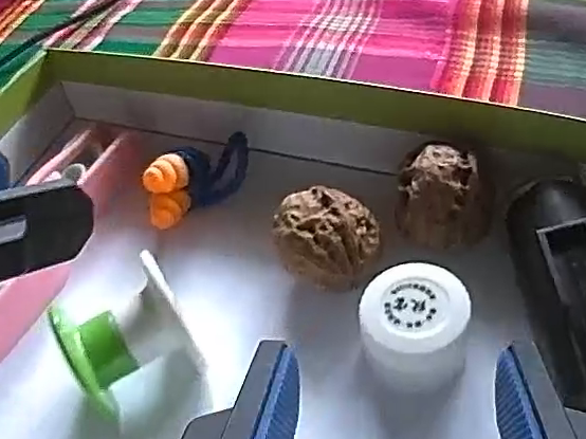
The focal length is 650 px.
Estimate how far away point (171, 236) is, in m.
0.198
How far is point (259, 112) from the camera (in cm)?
20.8
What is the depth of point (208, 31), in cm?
27.9
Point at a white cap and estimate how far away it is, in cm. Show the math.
Location: (416, 310)
Endpoints: (415, 262), (415, 389)
Apparent size = 389 - 262 = 127 px
True size ≈ 3.1 cm
Distance = focal length * true size / apparent size = 650 * 3.1 / 127 = 15.9 cm
